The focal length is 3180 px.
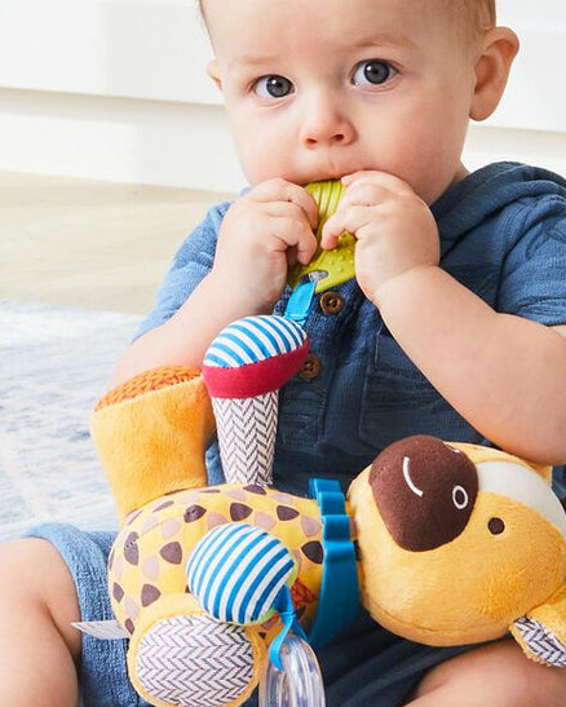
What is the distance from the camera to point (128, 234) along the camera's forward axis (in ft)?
11.5

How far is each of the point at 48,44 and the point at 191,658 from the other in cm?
297

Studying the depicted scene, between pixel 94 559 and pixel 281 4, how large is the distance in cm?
26

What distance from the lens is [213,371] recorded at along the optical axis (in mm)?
1294

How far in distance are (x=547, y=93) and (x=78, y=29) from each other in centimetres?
76

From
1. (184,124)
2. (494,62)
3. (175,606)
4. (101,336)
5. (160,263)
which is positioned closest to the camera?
(175,606)

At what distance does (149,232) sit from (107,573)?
2.20 metres

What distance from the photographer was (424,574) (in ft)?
3.94

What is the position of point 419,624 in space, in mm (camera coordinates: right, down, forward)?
(52, 104, 1220)

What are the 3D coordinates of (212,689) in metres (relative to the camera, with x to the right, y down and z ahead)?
(-0.03, 0.13, 1.19)

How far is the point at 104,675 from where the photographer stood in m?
1.36

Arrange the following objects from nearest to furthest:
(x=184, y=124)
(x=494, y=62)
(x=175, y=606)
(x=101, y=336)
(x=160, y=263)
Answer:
1. (x=175, y=606)
2. (x=494, y=62)
3. (x=101, y=336)
4. (x=160, y=263)
5. (x=184, y=124)

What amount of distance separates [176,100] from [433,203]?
261 cm

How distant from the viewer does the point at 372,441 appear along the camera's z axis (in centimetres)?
138

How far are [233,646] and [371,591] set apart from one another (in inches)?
2.8

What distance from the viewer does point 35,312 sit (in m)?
2.87

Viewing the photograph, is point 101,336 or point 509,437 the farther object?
point 101,336

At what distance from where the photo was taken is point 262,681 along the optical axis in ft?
3.97

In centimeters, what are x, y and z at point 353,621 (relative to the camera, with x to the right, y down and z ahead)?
(3, 11, 131)

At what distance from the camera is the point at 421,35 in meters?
1.33

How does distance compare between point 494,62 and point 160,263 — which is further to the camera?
point 160,263

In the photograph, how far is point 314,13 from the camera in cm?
131

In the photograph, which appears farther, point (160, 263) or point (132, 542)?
point (160, 263)
